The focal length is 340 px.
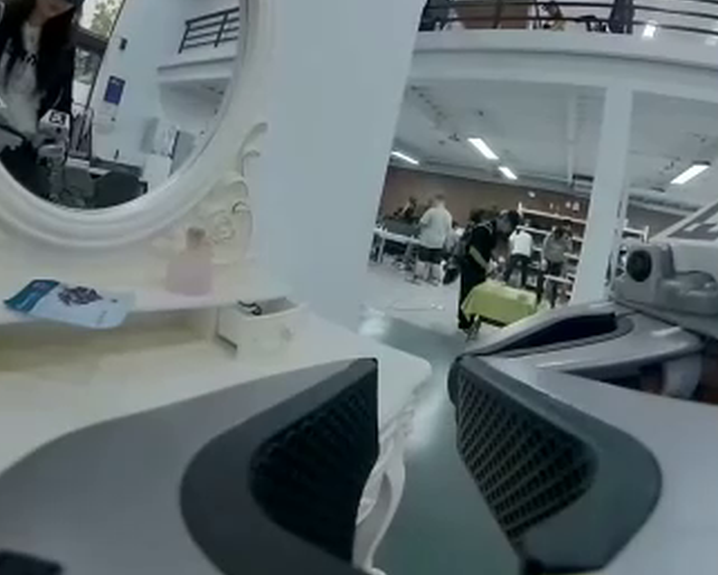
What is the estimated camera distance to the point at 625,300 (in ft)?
0.52

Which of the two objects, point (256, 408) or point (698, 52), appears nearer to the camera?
point (256, 408)

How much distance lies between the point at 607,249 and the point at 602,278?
217 mm

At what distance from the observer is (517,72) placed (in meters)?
2.20

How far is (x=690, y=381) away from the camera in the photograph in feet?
0.37

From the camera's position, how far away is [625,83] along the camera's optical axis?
66.75 inches

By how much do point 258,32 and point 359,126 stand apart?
43.7 cm

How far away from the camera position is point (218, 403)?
0.09 m

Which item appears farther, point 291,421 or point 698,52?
point 698,52

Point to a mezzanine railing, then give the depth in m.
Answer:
[676, 3], 1.471 m

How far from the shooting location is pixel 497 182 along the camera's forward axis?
15.878 feet

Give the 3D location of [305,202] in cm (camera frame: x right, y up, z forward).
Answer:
(-13.9, 20.8, 83.7)

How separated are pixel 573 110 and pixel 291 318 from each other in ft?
11.42

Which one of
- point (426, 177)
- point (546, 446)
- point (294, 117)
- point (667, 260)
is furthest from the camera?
point (426, 177)

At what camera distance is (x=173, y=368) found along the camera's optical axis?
50.0 centimetres

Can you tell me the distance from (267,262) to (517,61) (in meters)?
2.74

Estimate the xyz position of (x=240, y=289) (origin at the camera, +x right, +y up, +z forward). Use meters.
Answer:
(-0.218, -0.009, 0.636)

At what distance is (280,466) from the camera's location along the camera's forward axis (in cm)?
8.2
